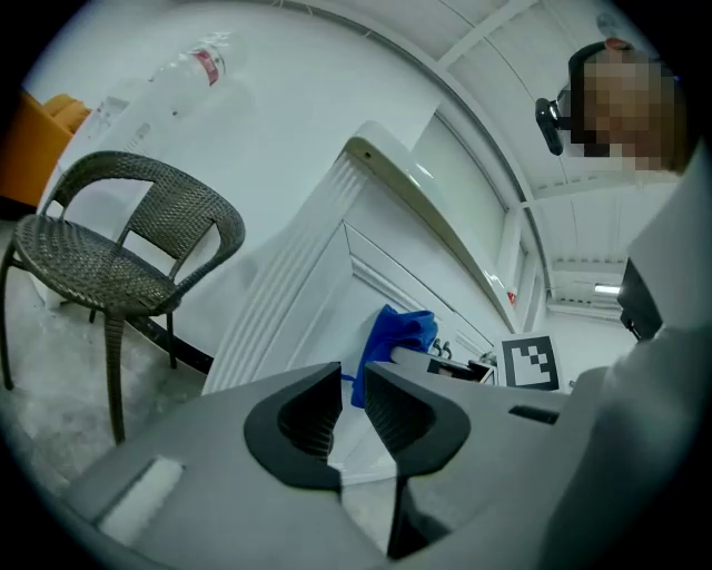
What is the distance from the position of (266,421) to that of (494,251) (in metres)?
2.327

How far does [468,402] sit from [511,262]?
227.1 cm

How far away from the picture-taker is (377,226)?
0.233m

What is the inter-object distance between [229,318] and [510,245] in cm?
264.3

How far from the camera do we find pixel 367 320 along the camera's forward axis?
0.799 ft

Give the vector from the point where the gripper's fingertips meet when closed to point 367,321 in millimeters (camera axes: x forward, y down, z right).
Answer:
(134, 5, 11)

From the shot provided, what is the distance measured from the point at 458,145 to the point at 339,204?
208.8 centimetres

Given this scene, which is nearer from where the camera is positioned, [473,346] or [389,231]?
[389,231]

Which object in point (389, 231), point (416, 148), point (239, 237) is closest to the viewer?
point (389, 231)

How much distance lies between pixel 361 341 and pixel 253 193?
695 millimetres

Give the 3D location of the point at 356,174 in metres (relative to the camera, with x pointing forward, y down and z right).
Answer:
(0.213, -0.152, 0.002)

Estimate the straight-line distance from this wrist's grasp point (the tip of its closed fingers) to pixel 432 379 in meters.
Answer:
0.046

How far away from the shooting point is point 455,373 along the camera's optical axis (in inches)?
5.90

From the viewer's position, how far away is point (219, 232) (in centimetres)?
42.2

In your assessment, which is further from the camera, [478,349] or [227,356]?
[478,349]

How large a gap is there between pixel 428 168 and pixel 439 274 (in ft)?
4.237

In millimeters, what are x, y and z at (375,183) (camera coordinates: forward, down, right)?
(226, -146, 30)

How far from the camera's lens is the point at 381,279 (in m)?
0.242

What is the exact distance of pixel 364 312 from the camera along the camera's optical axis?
0.240 meters

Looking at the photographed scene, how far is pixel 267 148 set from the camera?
0.570 m

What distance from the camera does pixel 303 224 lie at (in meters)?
0.192

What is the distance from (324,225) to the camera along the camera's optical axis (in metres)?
0.202

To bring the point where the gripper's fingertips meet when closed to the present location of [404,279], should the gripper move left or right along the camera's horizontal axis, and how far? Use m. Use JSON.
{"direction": "right", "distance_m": 0.070}

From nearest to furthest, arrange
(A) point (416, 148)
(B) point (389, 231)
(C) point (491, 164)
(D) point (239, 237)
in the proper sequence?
(B) point (389, 231), (D) point (239, 237), (A) point (416, 148), (C) point (491, 164)

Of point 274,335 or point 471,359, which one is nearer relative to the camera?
point 274,335

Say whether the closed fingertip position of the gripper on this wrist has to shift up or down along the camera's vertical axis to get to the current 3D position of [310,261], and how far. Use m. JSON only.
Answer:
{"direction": "up", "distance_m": 0.079}

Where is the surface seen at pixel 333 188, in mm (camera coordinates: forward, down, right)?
(202, -122, -28)
